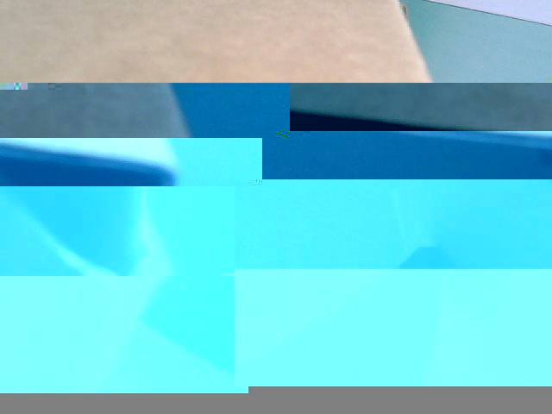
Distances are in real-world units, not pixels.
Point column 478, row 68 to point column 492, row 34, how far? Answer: The distance of point column 478, row 68 from point column 492, row 34 is about 63 mm.
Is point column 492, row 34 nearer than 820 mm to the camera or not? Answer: yes
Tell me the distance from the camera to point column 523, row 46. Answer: Point column 523, row 46 is at a depth of 422 mm.
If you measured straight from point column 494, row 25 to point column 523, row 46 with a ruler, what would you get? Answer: The actual distance between point column 494, row 25 and point column 523, row 46 is close to 40 mm.
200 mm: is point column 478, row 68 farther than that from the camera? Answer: yes
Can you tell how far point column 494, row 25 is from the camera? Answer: The scene depth at point column 494, row 25 is 443 mm.
